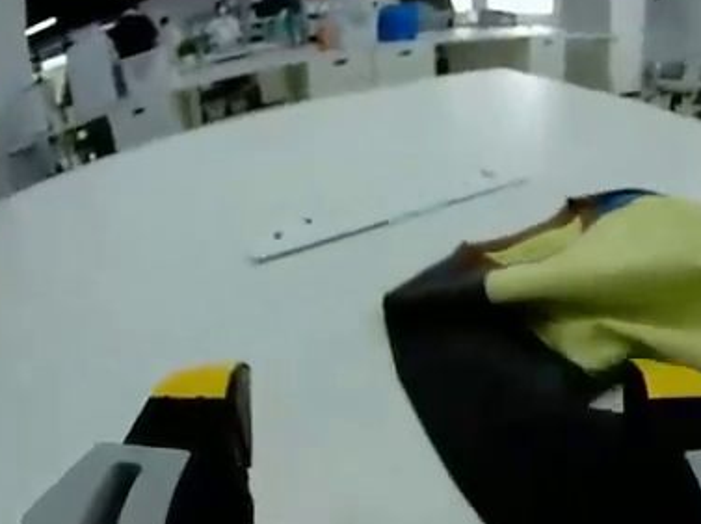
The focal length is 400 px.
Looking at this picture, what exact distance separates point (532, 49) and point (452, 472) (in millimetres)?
2958

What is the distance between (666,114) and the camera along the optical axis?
0.515 m

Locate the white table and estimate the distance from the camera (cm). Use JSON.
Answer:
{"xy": [103, 285], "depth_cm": 33.8}

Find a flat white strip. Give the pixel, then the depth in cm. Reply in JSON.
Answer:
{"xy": [419, 210], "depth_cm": 36.2}

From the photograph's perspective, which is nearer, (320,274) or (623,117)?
(320,274)

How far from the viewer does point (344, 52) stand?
2000 mm

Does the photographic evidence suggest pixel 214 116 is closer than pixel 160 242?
No

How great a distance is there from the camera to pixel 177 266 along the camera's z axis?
1.138ft

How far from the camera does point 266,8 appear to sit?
5018mm

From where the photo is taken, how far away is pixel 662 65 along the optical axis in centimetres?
205.7

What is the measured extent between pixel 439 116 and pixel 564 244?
41.3 cm

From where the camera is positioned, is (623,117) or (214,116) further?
(214,116)

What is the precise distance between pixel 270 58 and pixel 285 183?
218.5cm

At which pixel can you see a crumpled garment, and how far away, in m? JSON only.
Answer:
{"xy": [661, 311], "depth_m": 0.156}

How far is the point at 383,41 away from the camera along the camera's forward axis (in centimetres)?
222.4

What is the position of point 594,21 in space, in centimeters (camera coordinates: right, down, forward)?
(236.4, -238.9, 284.5)

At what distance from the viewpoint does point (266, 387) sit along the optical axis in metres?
0.223

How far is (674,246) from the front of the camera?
0.528ft

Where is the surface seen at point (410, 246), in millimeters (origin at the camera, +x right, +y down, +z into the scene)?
(48, -13, 318)

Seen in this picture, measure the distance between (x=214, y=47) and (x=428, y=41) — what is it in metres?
3.878
